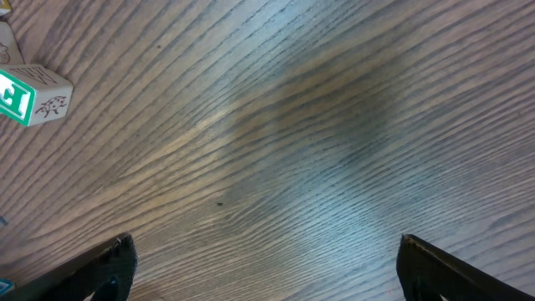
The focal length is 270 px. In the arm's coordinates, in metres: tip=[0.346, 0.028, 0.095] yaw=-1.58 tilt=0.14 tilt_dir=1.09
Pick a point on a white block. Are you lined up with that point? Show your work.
White block: pixel (36, 91)
Where the gripper would land: (284, 147)
Offset right in the image ≈ -0.159 m
Offset up in the image ≈ 0.040 m
Image right, in the arm's axes = (cos(yaw), sin(yaw)) = (cos(-1.58), sin(-1.58)) = (-0.009, -1.000)
Image up, in the arm's axes = (-sin(yaw), cos(yaw)) = (1.000, -0.009)
Move = offset right × image right + offset up × image up = -0.159 × (-0.009, -1.000) + 0.040 × (1.000, -0.009) = (0.041, 0.159) m
Goal = tip + move = (0.346, 0.028) + (0.041, 0.159) = (0.387, 0.187) m
Length of the move = √(0.041² + 0.159²) = 0.164 m
Lined up (within 0.02 m)? 0.164 ≥ 0.02, so no
